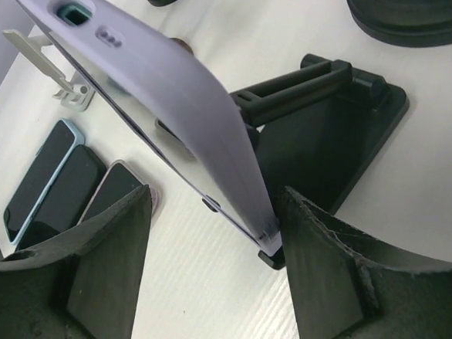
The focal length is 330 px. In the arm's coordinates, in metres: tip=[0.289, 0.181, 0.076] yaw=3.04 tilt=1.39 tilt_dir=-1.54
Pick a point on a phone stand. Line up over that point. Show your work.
Phone stand: at (328, 109)
Spot straight below the gripper: (280, 224)
Gap right in the image ≈ 0.041 m
Gap up in the image ≈ 0.061 m
Image right, in the arm's axes = (cos(yaw), sin(yaw)) = (cos(3.04), sin(3.04)) = (-0.995, 0.101)
Image up, in the arm's axes = (-sin(yaw), cos(yaw)) = (-0.101, -0.995)
Move = gap right × image right + gap up × image up = 0.041 × (-0.995, 0.101) + 0.061 × (-0.101, -0.995) = (-0.047, -0.057) m
Target = tip + move = (0.289, 0.181) + (-0.047, -0.057) = (0.242, 0.124) m
Length of the move = √((-0.047)² + (-0.057)²) = 0.074 m
Already lined up (within 0.02 m)? 0.074 ≥ 0.02, so no
